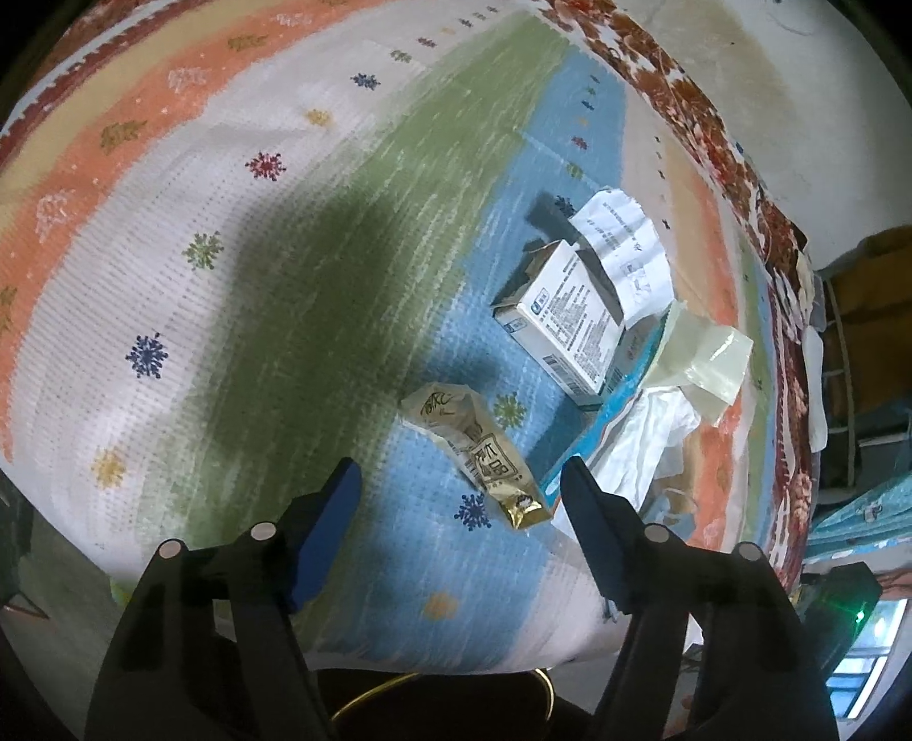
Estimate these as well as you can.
how long is the shiny wrapper
Use mm. Just the number.
=> 85
The white box @ (556, 314) from the shiny wrapper @ (451, 415), distance (mm)? Just the number.
=> 86
I'd like to know which is nearer the camera: the shiny wrapper or the white box.
=> shiny wrapper
